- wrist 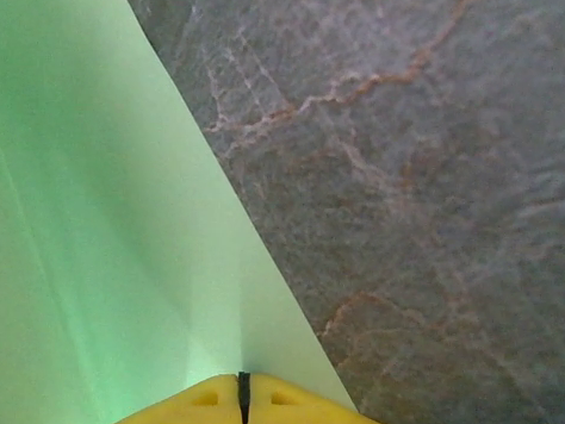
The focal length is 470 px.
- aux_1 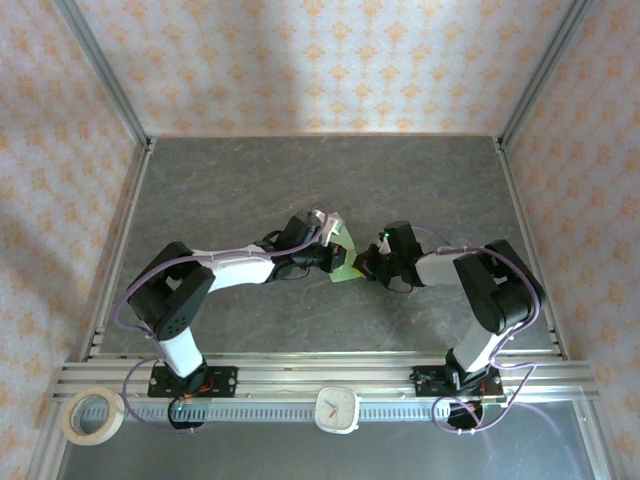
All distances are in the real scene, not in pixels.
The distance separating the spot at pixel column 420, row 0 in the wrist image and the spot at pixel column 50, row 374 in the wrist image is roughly 5.8 inches.
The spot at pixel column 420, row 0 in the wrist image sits 1.9 inches from the camera.
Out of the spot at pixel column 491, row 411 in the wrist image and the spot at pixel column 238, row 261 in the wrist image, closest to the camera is the spot at pixel column 491, row 411 in the wrist image.
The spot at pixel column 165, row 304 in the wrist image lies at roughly 4.2 inches from the camera.
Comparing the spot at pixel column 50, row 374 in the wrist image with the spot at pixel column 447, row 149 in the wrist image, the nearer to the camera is the spot at pixel column 447, row 149 in the wrist image.
